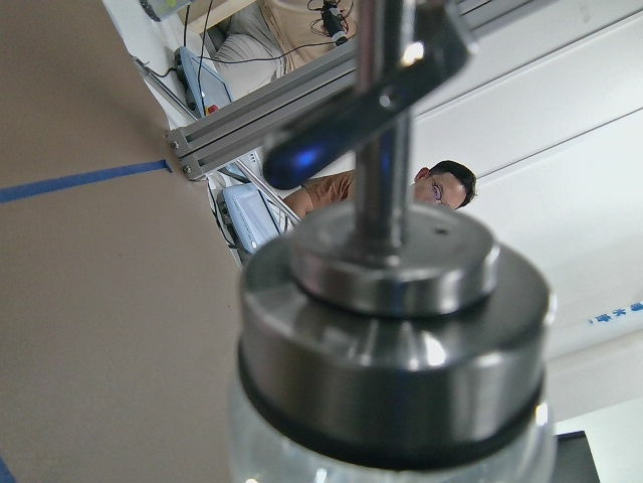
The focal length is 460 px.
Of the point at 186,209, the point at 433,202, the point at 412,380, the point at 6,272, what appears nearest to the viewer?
the point at 412,380

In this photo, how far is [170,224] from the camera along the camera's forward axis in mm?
513

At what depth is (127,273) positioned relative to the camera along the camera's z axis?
41.4 centimetres

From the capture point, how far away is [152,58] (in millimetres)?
890

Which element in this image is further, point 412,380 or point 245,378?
point 245,378

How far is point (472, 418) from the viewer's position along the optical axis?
14.8 cm

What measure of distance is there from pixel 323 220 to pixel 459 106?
2.304m

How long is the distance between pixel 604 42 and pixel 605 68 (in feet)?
0.380

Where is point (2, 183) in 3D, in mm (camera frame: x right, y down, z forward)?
(-226, -40, 327)

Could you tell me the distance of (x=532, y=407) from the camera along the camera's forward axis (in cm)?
17.5

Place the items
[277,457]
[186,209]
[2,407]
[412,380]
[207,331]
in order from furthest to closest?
[186,209] → [207,331] → [2,407] → [277,457] → [412,380]

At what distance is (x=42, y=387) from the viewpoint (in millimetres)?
293

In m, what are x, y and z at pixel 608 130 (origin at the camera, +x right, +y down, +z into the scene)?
(1.375, -0.527, 2.231)

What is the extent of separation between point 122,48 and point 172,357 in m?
0.387

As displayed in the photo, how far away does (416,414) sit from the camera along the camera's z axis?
14.1 centimetres

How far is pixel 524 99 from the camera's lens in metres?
2.243

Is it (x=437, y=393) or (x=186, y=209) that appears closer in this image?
(x=437, y=393)

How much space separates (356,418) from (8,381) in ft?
0.781

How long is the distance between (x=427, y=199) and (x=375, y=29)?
1.567 meters

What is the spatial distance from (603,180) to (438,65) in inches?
100.64

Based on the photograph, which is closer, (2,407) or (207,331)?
(2,407)

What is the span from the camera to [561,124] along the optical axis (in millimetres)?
2248

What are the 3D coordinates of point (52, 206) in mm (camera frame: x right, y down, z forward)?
(-211, -26, 362)
